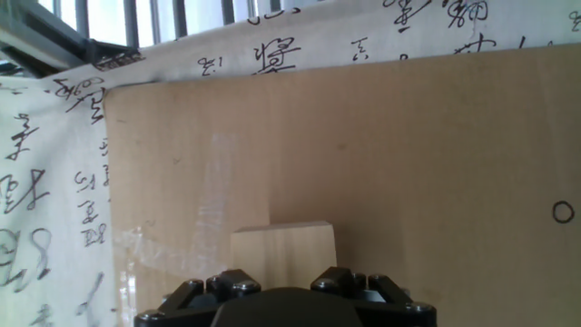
(1) Is pixel (54, 149) less than 6 inches from the camera? Write 1 for yes and 0 for no.
Solution: 0
(2) Where along the depth axis is pixel (401, 207), counting from the camera?
Solution: 12.4 inches
(3) what is distance of pixel (102, 181) to the camera
Solution: 12.6 inches
(4) the depth at pixel (379, 252)?
Solution: 12.3 inches
(5) How far would I have to move to get from pixel (519, 68) to pixel (536, 149) in a straight line?
Solution: 2.6 inches
